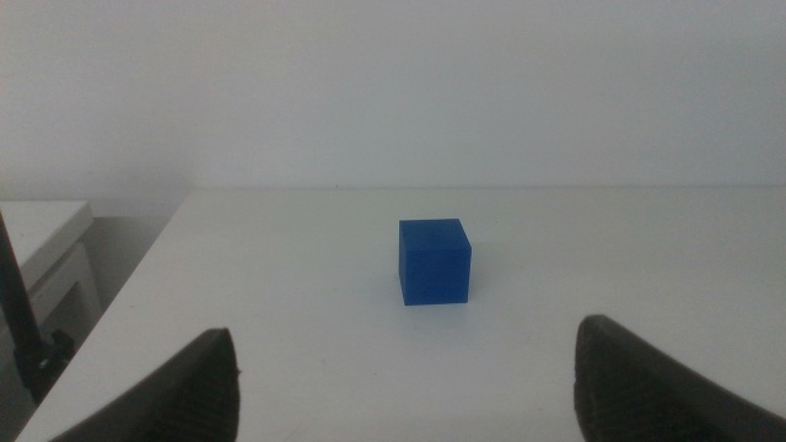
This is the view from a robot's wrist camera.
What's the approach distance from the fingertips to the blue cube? 27.5 cm
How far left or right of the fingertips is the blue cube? right 2.6 cm
